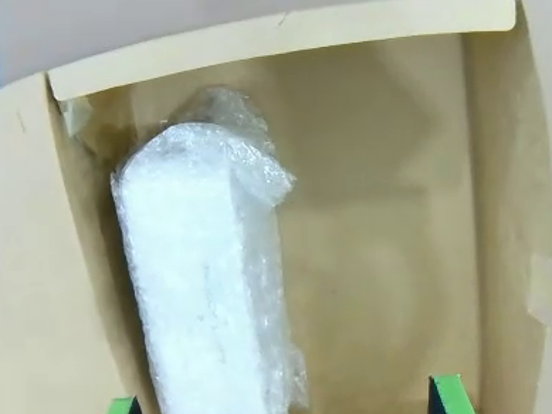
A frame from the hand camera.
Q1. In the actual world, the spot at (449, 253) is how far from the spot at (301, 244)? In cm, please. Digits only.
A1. 8.3

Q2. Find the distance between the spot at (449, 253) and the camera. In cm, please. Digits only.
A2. 27.5

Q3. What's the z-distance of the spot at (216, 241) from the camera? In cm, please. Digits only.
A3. 20.4

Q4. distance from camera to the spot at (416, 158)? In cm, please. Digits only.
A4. 26.5

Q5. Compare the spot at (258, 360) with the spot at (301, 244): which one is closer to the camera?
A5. spot at (258, 360)

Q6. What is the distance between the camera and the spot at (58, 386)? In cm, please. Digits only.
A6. 23.2

